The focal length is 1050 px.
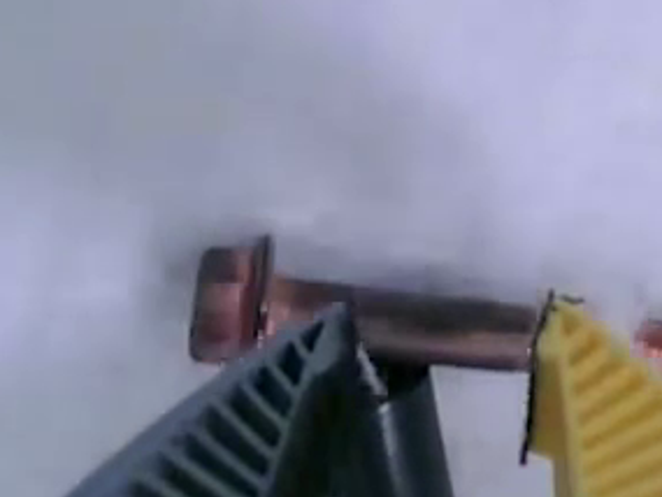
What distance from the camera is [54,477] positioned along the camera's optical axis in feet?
0.53

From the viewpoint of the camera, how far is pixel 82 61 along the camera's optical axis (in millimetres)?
139

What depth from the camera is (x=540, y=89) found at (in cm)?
13.7

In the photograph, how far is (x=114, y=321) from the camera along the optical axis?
152 mm

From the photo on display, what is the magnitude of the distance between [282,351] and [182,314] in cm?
3.6

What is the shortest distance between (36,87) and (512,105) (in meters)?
0.06

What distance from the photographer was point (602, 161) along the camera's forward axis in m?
0.14

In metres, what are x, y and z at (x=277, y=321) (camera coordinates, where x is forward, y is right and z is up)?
(0.144, -0.007, -0.010)

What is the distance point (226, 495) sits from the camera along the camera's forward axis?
99mm

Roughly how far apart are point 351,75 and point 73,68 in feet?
0.12

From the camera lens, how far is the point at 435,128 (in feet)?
0.46

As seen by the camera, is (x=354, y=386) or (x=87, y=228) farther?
(x=87, y=228)

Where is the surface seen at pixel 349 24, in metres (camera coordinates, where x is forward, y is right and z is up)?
(0.135, 0.002, 0.029)

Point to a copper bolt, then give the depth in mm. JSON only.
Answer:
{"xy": [382, 317], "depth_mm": 144}

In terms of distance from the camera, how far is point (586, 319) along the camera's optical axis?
4.67 inches

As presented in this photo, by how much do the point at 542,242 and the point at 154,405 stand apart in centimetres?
6.1

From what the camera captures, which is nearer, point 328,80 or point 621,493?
point 621,493

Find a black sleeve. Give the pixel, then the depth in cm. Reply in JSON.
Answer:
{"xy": [400, 493], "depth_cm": 14.4}

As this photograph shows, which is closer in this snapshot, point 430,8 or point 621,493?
point 621,493
